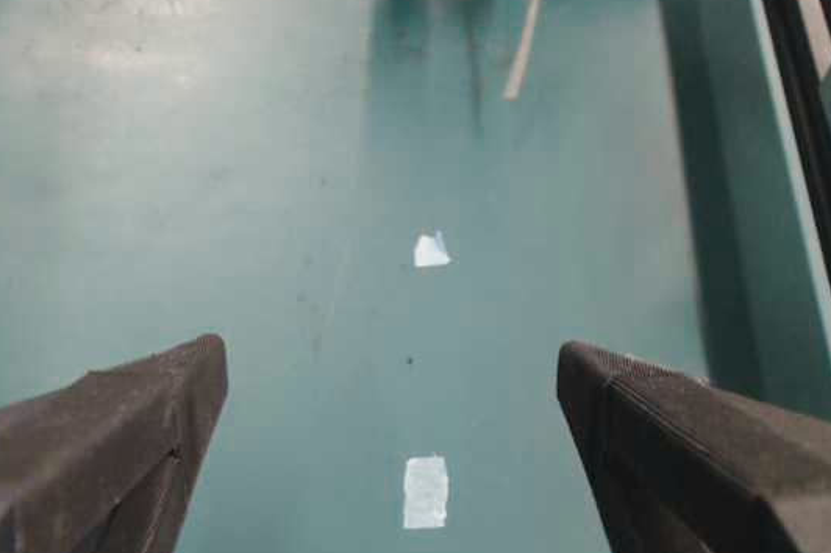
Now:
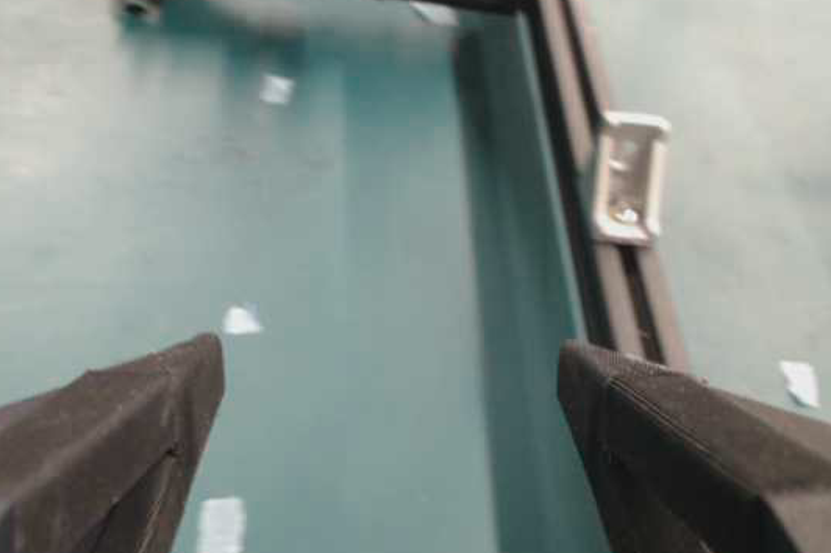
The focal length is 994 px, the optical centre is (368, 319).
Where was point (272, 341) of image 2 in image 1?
[460, 277]
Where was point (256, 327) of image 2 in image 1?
[445, 259]
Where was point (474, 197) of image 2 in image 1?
[681, 100]
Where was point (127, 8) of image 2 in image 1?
out of view
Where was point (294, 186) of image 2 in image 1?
[477, 91]
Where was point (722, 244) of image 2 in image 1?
out of view
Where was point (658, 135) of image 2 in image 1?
out of view
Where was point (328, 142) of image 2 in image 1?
[513, 37]
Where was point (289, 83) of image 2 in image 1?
out of view
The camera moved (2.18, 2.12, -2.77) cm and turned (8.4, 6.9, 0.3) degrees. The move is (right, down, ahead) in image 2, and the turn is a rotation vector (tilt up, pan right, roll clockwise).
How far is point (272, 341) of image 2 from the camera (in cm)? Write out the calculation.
Match in image 1: (460, 277)
Lens distortion: small
Without the rotation = (460, 277) rotated by (-8.4, -6.9, -0.3) degrees = (340, 423)
Parallax in y = 423 - 341 = 82 px
Pixels from centre = 423 - 319 = 104 px
Depth = (focal length × move down - pixels from centre × move ahead) / parallax = (994 × 2.12 - 104 × (-2.77)) / 82 = (2107.28 - (-288.08)) / 82 = 2395.36 / 82 = 29.2 cm
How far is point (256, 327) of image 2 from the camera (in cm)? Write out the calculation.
Match in image 1: (445, 259)
Lens distortion: small
Without the rotation = (445, 259) rotated by (-8.4, -6.9, -0.3) degrees = (325, 405)
Parallax in y = 405 - 327 = 78 px
Pixels from centre = 405 - 319 = 86 px
Depth = (focal length × move down - pixels from centre × move ahead) / parallax = (994 × 2.12 - 86 × (-2.77)) / 78 = (2107.28 - (-238.22)) / 78 = 2345.5 / 78 = 30.1 cm
